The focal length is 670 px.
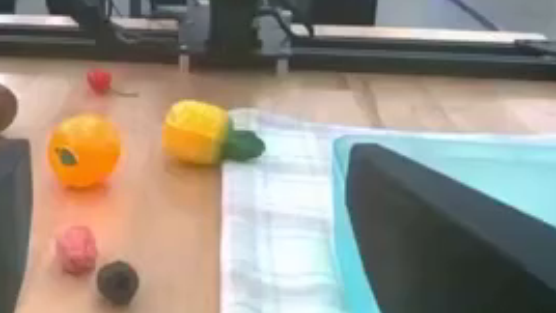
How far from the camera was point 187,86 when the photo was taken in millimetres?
693

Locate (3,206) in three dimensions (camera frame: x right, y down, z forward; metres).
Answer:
(-0.037, 0.007, 0.087)

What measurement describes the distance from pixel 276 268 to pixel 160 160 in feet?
0.54

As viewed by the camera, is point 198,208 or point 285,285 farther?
point 198,208

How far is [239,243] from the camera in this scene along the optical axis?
43.3cm

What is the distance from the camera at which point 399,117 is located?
0.66 metres

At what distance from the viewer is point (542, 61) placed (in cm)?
78.4

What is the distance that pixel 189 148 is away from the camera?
1.676 feet

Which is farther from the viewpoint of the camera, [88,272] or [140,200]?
[140,200]

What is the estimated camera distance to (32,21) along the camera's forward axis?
79.1cm

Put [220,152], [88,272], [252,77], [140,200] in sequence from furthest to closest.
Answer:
[252,77] → [220,152] → [140,200] → [88,272]

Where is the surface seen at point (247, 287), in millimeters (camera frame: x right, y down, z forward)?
(-19, 73, 397)

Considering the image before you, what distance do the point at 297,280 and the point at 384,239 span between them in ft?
1.03

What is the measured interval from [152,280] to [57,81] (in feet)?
1.14

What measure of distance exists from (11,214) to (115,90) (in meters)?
0.59

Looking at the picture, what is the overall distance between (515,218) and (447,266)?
0.01 metres

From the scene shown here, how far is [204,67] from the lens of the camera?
73.7 cm

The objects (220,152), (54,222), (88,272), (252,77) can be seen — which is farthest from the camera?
(252,77)

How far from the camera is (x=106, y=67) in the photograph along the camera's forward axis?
0.72m

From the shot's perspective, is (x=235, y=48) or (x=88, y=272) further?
(x=235, y=48)

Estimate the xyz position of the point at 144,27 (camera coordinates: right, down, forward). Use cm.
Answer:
(-16.1, -15.5, 79.1)

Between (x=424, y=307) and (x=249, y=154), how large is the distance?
0.43 m

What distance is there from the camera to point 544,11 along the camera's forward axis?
404.9 centimetres
